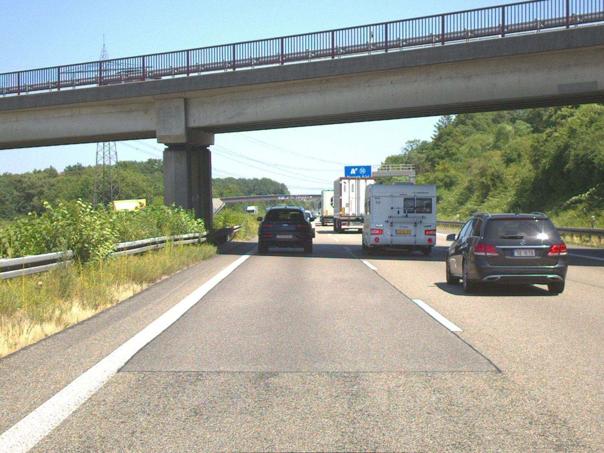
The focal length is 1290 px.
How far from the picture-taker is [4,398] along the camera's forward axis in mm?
10477

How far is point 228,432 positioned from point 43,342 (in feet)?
21.4

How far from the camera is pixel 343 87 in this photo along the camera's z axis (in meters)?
44.0

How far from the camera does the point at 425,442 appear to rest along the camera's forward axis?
338 inches

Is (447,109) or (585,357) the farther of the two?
(447,109)

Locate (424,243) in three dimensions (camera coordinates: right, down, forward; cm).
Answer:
(403, 54, 4254)

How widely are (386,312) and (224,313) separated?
244cm

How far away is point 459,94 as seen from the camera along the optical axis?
1603 inches

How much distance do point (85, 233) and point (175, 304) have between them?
14.6 ft

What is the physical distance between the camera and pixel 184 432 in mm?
9045

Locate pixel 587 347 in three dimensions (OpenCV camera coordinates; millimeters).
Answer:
(3213, 1350, 14521)

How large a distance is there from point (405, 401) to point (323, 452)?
2329 millimetres

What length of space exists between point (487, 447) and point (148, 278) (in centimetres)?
1844

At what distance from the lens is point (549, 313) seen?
19.4 meters

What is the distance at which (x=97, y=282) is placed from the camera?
22.2 meters

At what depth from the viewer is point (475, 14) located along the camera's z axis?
1565 inches

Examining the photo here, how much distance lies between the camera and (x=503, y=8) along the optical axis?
39.1 metres

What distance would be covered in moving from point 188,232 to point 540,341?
80.8 feet

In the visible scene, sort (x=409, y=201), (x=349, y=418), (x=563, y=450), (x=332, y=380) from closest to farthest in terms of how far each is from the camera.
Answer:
(x=563, y=450) → (x=349, y=418) → (x=332, y=380) → (x=409, y=201)

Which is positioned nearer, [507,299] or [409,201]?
[507,299]

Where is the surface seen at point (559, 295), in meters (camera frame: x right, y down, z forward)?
(4.67, 1.24, 23.43)

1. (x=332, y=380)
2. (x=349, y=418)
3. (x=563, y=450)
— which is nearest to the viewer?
(x=563, y=450)

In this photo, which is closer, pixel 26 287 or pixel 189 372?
pixel 189 372
